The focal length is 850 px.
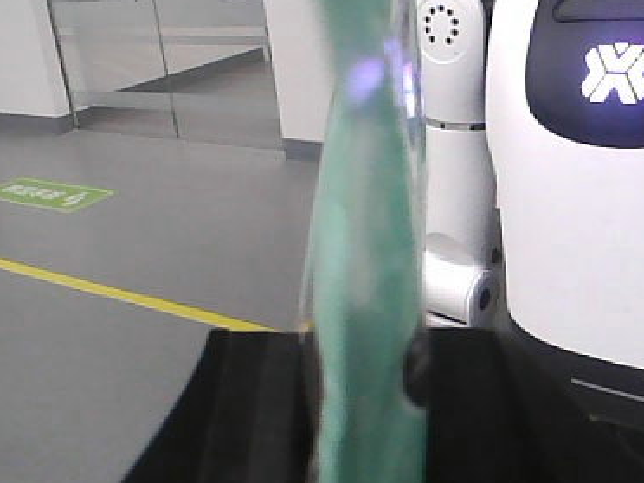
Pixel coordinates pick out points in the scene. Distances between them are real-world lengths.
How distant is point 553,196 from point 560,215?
0.056 feet

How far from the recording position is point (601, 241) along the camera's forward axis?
2.267 ft

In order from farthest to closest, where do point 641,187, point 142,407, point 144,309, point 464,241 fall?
point 144,309
point 142,407
point 464,241
point 641,187

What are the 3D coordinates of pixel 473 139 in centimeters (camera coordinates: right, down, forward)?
(15.6, -10.5, 87.0)

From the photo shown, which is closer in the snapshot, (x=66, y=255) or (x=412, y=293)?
(x=412, y=293)

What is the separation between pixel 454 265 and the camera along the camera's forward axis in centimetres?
93.8

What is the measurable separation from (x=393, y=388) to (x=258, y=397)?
0.015 m

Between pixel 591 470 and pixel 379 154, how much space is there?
1.38 inches

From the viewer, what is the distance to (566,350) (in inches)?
29.47

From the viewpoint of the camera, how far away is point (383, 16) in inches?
3.15

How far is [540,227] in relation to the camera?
0.730 metres

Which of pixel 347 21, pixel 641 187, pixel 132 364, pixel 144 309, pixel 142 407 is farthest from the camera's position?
pixel 144 309

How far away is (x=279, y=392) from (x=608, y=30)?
2.088 ft

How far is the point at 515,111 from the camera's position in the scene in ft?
2.375

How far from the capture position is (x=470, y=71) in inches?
32.68

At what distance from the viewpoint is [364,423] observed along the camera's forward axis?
3.38 inches

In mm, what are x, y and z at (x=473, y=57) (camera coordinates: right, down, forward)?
(149, -180, 822)

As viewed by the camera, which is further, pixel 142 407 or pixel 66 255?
pixel 66 255

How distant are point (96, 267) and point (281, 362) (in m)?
3.404

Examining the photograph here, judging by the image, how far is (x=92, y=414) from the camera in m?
2.405

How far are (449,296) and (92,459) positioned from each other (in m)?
1.530

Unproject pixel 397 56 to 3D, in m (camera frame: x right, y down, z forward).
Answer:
(0.007, -0.018, 0.082)

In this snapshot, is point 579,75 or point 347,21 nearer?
point 347,21
